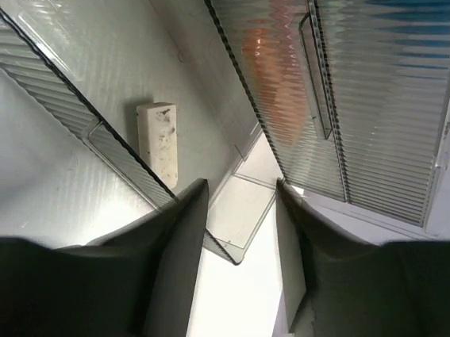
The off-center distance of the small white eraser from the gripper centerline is 0.052 m left.
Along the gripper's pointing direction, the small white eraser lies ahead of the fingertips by 0.039 m.
